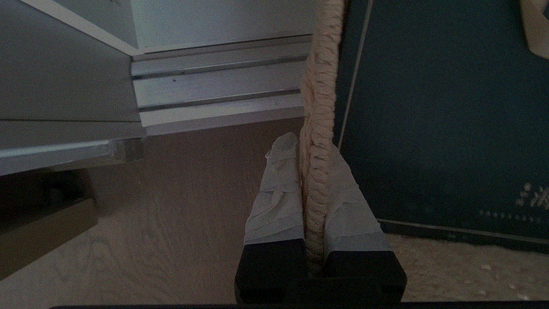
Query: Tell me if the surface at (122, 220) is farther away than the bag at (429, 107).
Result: yes
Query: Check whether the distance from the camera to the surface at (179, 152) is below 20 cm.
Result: no
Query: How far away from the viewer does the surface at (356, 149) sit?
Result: 17.9 cm
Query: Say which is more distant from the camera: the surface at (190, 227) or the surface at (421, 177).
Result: the surface at (190, 227)
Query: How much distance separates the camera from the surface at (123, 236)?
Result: 48.4 cm
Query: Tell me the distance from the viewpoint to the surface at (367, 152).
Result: 17.7 cm
